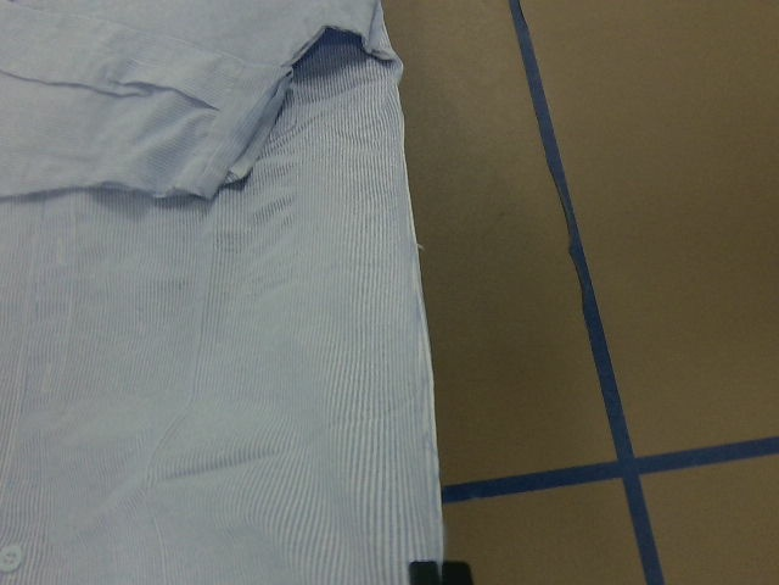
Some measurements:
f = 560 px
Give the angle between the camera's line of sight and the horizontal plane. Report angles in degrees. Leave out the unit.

73

